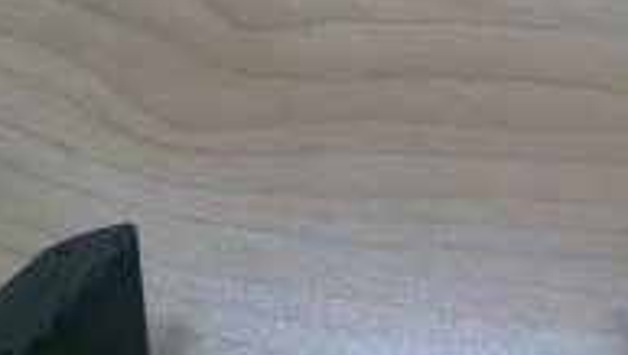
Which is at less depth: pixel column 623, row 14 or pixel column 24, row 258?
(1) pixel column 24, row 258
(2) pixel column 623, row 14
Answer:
1
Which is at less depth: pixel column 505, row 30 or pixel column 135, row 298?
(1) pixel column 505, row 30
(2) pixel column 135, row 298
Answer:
2
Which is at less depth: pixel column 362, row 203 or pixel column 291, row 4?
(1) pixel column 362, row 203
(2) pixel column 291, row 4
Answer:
1
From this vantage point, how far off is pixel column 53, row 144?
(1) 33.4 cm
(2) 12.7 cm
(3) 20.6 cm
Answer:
2
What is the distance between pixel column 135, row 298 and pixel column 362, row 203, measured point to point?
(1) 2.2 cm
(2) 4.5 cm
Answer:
2
